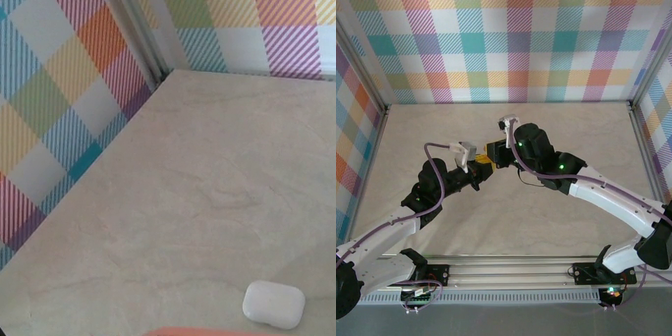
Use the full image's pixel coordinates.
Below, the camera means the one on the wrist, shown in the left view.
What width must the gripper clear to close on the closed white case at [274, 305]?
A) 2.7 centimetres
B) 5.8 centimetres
B) 5.8 centimetres
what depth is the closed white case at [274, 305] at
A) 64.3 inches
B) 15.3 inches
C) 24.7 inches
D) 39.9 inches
B) 15.3 inches
